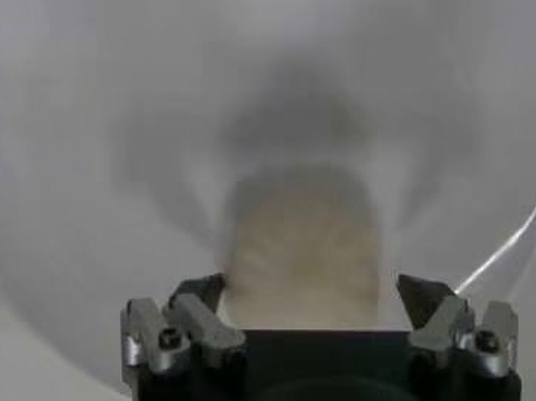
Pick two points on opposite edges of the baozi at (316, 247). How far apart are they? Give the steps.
Real size ~ 8.0 cm
Opposite edges: (232, 247), (380, 247)
Size in pixels = 380 - 232 = 148 px
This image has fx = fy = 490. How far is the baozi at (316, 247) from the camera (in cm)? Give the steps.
Depth = focal length * real size / size in pixels = 490 * 8.0 / 148 = 26.5 cm
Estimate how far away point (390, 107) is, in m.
0.266
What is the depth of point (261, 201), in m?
0.258
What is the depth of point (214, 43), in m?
0.255
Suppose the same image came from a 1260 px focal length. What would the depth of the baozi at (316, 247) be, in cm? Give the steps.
Depth = focal length * real size / size in pixels = 1260 * 8.0 / 148 = 68.1 cm
